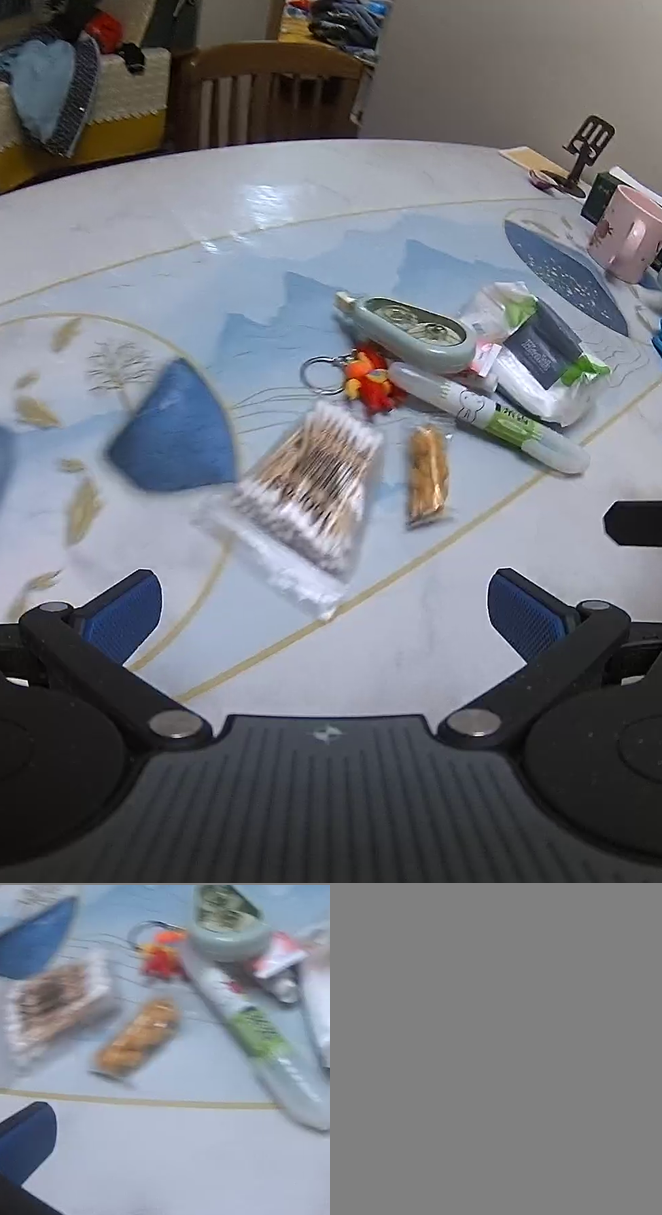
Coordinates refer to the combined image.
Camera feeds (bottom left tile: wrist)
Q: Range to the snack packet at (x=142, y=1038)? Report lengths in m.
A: 0.253
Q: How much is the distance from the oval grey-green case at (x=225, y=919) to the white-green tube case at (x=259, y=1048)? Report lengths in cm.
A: 8.2
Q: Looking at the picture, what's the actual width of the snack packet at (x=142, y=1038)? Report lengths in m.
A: 0.024
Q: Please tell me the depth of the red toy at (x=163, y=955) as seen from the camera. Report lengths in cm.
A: 29.1
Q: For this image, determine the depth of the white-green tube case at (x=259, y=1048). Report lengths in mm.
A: 238
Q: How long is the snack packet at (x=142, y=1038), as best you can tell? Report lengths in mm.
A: 57
